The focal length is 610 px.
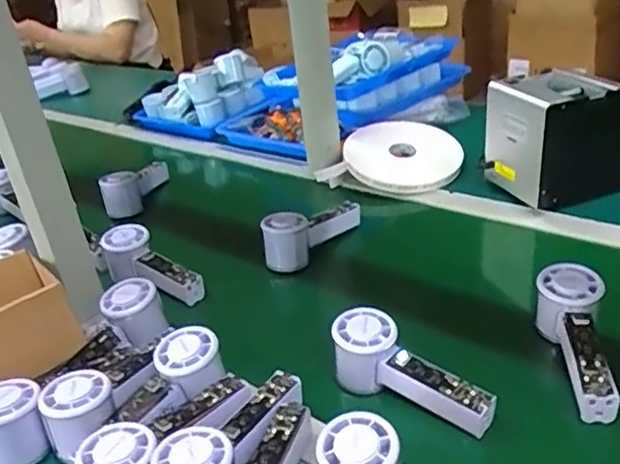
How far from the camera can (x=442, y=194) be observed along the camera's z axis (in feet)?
2.95

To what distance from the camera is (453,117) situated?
1121 millimetres

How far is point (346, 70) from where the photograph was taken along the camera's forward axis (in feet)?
3.51

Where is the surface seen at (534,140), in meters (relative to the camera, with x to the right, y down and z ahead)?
(0.280, -0.114, 0.761)

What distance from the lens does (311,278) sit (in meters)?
0.79

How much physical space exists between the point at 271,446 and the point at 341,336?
4.62 inches

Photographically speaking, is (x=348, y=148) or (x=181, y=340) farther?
(x=348, y=148)

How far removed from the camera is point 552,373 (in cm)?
56.7

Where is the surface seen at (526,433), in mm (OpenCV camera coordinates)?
(179, 166, 503)

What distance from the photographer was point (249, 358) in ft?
2.46

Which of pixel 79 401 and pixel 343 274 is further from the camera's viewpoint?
pixel 343 274

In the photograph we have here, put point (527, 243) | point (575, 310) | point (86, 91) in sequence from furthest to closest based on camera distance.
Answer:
1. point (86, 91)
2. point (527, 243)
3. point (575, 310)

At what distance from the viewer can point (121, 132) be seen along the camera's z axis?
1.40 meters

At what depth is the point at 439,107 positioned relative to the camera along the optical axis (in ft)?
3.60

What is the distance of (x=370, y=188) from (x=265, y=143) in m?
0.29

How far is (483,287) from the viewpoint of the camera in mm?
915

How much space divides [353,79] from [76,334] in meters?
0.66

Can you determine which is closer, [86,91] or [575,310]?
[575,310]

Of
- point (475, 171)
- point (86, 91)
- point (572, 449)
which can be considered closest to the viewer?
point (572, 449)

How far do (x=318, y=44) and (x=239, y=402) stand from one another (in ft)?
1.88

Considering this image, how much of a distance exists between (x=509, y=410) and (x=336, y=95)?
608mm

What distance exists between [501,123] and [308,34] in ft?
0.97

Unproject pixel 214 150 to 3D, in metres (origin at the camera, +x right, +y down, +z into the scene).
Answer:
(-0.180, -0.155, 1.155)
